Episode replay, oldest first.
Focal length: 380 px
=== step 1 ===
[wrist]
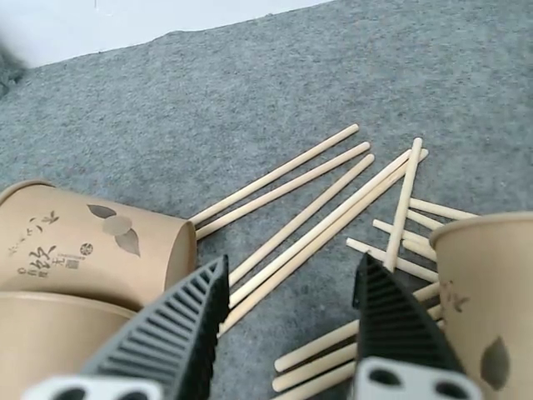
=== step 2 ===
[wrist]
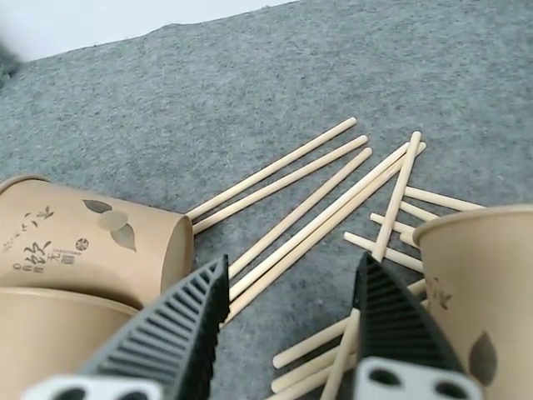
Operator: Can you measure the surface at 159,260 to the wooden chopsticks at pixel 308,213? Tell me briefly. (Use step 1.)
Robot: ~9.5 cm
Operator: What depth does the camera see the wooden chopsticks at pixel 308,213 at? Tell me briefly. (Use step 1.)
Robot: Maybe 22.6 cm.
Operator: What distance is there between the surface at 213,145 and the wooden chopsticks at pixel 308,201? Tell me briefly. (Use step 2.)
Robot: roughly 9.1 cm
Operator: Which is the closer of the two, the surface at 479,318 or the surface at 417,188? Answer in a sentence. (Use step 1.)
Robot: That would be the surface at 479,318.
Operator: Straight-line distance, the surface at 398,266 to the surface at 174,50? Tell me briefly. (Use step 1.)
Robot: Estimated: 30.7 cm.
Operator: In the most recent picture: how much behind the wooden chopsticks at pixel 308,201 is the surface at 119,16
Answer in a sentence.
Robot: Depth difference is 15.7 cm.
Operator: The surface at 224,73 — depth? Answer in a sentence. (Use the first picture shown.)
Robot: Its depth is about 34.1 cm.
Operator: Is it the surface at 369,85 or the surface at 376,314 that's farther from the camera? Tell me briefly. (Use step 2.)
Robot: Probably the surface at 369,85.
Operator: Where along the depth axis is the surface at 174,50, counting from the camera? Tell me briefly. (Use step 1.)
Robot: 38.0 cm or so.
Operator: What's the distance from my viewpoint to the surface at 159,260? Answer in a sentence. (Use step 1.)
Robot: I'd estimate 16.9 cm.
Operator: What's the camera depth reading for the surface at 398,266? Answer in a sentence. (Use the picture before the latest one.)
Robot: It's about 19.6 cm away.
